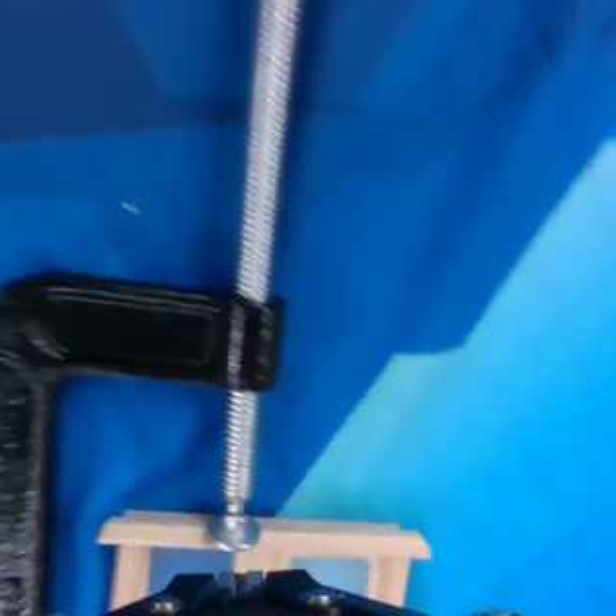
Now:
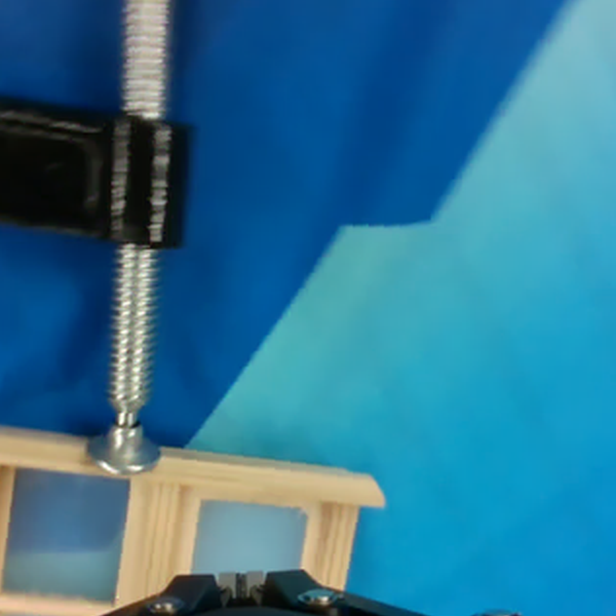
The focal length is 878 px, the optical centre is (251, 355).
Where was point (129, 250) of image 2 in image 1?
[239, 393]
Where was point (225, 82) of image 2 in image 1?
[304, 257]
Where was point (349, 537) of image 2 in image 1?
[402, 582]
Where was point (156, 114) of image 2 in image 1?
[260, 298]
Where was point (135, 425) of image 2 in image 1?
[243, 514]
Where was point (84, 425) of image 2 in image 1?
[200, 509]
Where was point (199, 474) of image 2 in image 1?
[288, 542]
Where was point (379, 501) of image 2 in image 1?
[426, 553]
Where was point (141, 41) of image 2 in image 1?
[248, 246]
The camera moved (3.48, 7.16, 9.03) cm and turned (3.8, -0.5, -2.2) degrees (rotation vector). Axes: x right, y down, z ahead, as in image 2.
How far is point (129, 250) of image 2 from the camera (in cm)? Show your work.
Match in image 1: (239, 393)
Lens distortion: small
With the camera's turn undone = (239, 393) rotated by (-3.8, 0.5, 2.2) degrees = (244, 451)
Shift in y = 451 - 250 = 201 px
Pixels from centre = 451 - 355 = 96 px
Depth = (focal length · move down - pixels from centre · move ahead) / shift = (878 · 7.16 - 96 · 9.03) / 201 = (6286.48 - 866.88) / 201 = 5419.6 / 201 = 27.0 cm
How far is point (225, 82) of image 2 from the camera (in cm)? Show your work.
Match in image 1: (304, 257)
Lens distortion: small
With the camera's turn undone = (304, 257) rotated by (-3.8, 0.5, 2.2) degrees = (314, 318)
Shift in y = 318 - 82 = 236 px
Pixels from centre = 318 - 355 = -37 px
Depth = (focal length · move down - pixels from centre · move ahead) / shift = (878 · 7.16 - (-37) · 9.03) / 236 = (6286.48 - (-334.11)) / 236 = 6620.59 / 236 = 28.1 cm
